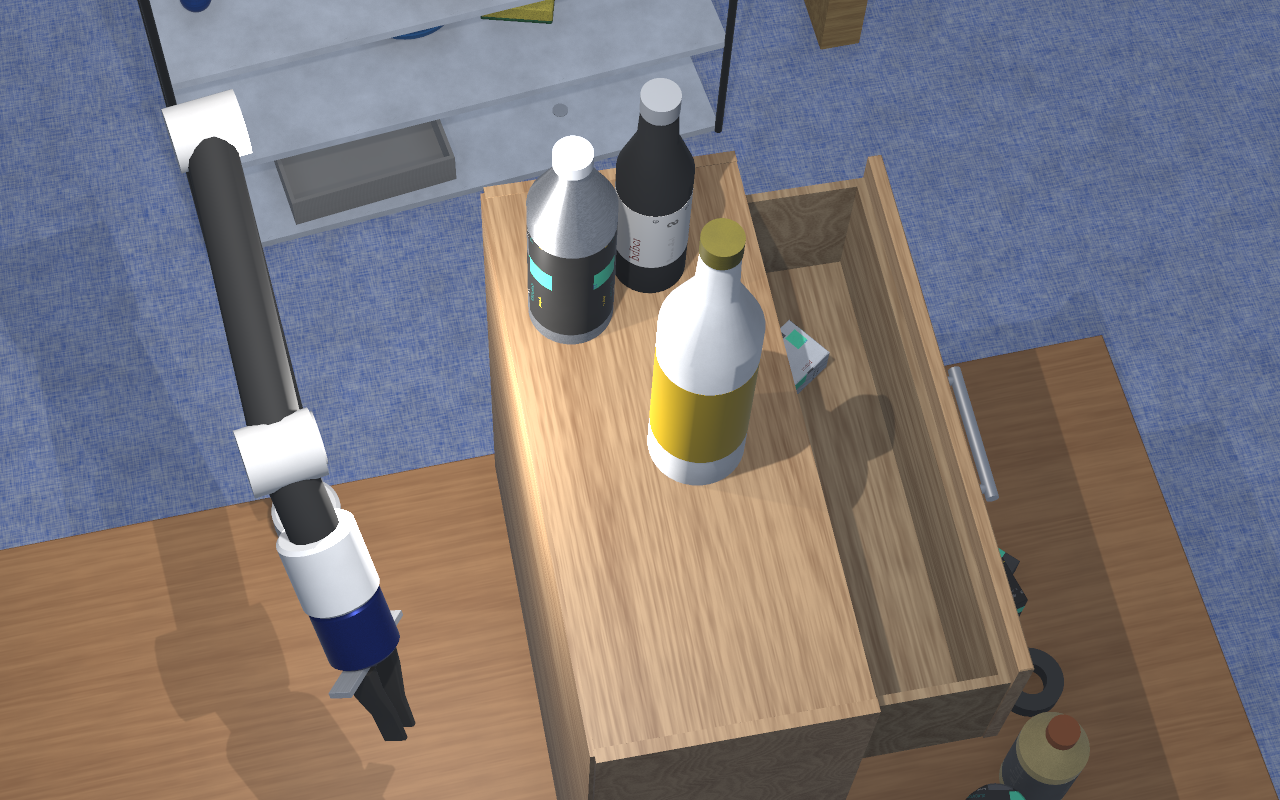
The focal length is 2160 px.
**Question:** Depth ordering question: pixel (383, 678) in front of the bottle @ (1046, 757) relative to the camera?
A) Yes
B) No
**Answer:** A

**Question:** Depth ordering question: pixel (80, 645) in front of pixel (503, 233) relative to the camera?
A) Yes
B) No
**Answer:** B

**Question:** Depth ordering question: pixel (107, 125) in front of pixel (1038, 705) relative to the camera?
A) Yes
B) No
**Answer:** B

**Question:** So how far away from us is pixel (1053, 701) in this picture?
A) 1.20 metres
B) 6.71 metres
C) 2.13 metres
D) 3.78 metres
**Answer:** C

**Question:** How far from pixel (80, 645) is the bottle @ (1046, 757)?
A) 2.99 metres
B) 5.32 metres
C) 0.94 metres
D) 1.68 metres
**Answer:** C

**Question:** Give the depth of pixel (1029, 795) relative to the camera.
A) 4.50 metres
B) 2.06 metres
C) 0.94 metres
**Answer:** B

